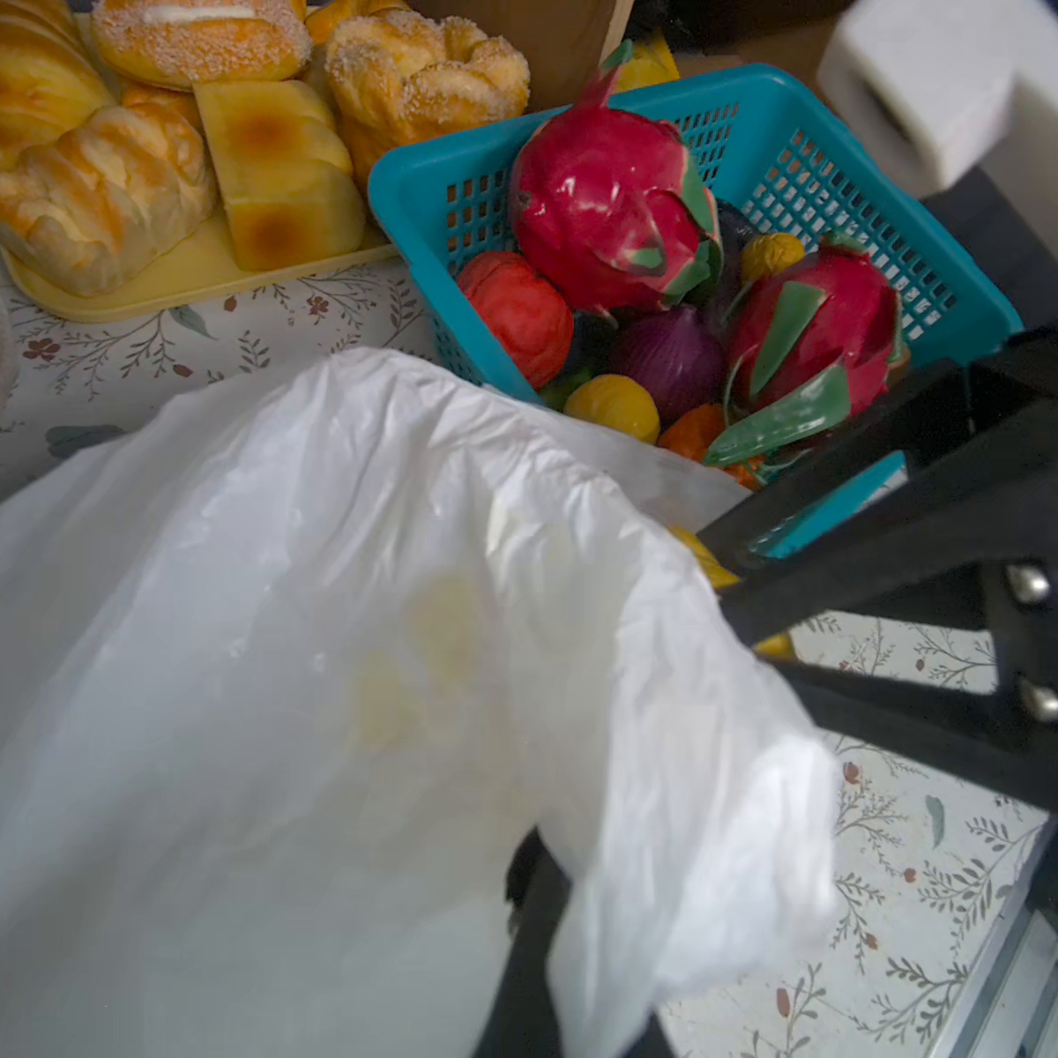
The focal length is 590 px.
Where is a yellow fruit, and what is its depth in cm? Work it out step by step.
Pixel: (611, 402)
Opposite edges: (577, 389), (658, 417)
Span in pixels = sqrt((658 - 577)^2 + (417 - 389)^2) = 86 px
Real span ≈ 4.9 cm
Depth = focal length * real span / span in pixels = 590 * 4.9 / 86 = 33.6 cm
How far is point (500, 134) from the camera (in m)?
0.312
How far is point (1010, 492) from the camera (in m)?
0.090
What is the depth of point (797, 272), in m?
0.333
